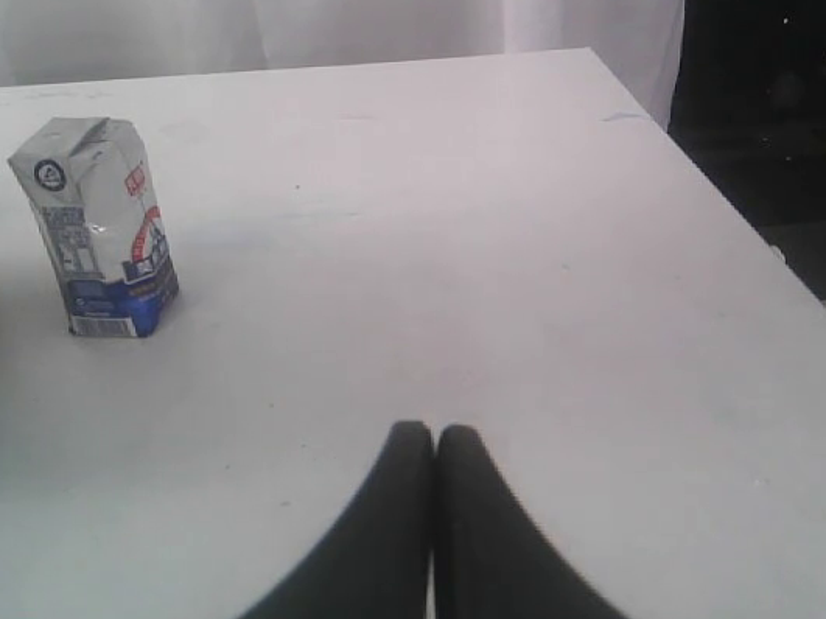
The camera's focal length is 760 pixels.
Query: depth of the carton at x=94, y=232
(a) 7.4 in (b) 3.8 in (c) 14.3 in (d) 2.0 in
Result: c
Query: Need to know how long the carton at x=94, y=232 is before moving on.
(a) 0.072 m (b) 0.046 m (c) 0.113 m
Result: c
